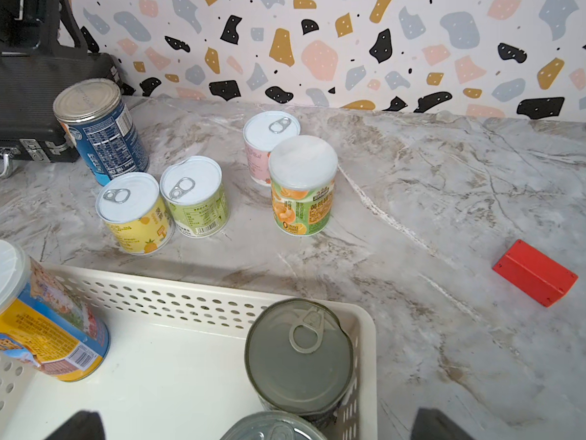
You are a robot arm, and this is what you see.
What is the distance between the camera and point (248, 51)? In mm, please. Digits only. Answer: 550
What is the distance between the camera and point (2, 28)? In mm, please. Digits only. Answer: 228
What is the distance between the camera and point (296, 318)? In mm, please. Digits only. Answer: 235
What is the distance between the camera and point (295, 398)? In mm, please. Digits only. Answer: 205
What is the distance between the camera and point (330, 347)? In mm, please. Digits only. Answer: 223
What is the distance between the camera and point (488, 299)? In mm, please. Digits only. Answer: 363
